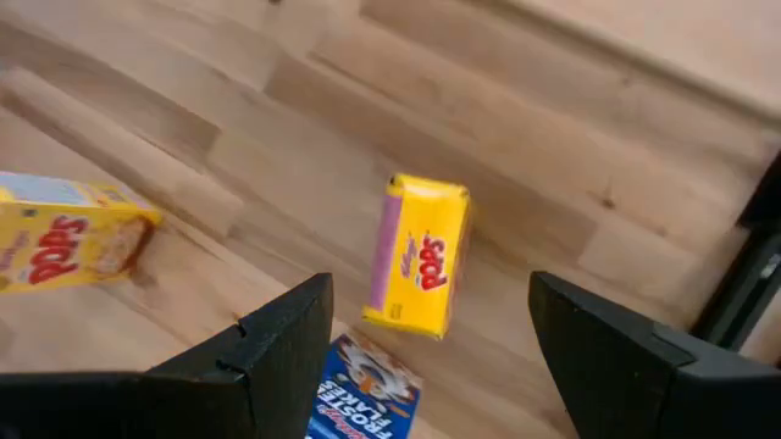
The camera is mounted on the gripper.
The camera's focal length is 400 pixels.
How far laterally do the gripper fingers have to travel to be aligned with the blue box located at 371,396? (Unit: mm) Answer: left 27 mm
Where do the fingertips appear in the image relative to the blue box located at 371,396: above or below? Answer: above
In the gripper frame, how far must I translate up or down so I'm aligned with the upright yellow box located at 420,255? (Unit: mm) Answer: down 24 mm
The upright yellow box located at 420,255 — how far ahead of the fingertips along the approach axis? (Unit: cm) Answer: 7.1 cm
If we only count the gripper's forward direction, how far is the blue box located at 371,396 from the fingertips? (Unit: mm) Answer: 95 mm
